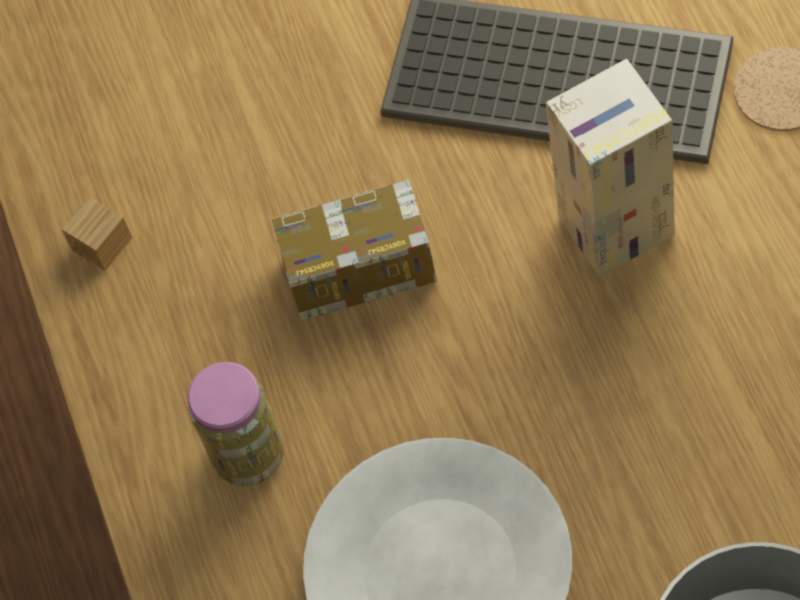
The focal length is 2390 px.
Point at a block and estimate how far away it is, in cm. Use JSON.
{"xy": [97, 233], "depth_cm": 211.4}
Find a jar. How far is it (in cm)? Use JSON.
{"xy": [235, 424], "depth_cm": 192.3}
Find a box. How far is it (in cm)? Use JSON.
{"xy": [613, 166], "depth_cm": 193.1}
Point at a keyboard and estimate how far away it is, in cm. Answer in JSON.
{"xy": [543, 60], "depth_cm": 217.0}
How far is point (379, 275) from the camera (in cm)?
206.1
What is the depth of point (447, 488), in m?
2.00
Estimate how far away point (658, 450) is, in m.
2.00
